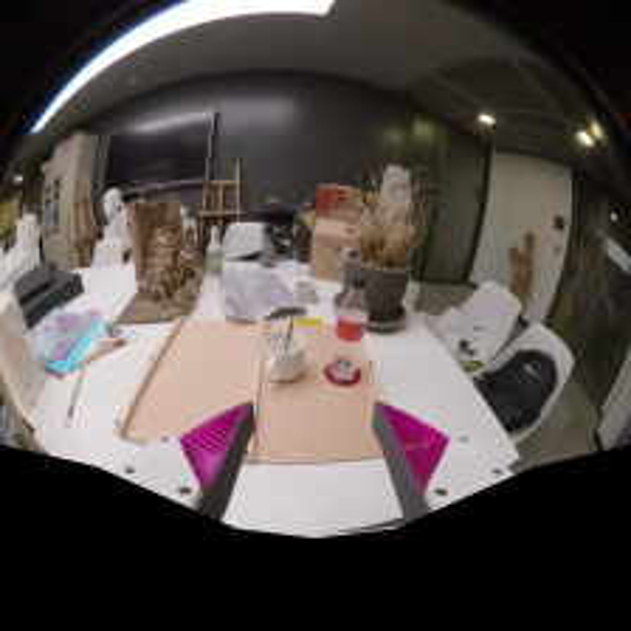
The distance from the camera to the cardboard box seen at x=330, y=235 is 101.1 centimeters.
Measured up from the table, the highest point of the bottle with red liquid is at 22.4 centimeters.
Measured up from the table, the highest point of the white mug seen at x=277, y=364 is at 9.2 centimeters.
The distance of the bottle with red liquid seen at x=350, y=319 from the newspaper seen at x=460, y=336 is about 115.4 centimeters.
